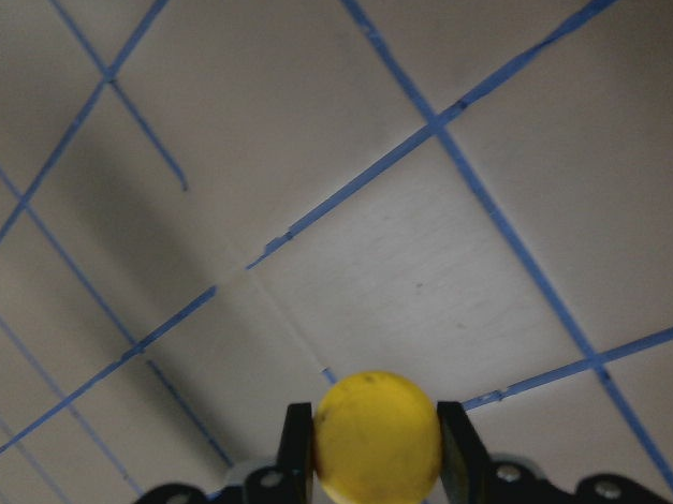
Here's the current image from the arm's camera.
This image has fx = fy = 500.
**Question:** how much farther is the spot at pixel (454,340) compared to the spot at pixel (515,91)
Measure in centimetres. No need to be exact. Return JSON.
**Answer:** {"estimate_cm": 10}

**Question:** So how far away from us is the spot at pixel (332,177) in this picture? Measure in centimetres. No need to be exact. Return JSON.
**Answer:** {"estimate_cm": 45}

**Question:** At what distance from the camera does the spot at pixel (472,395) appear? Measure in centimetres. No need to be exact. Return JSON.
**Answer:** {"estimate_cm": 48}

**Question:** Please identify which of the spot at pixel (464,181) and the spot at pixel (346,246) is nearest the camera. Return JSON.
**Answer:** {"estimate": "spot at pixel (464,181)"}

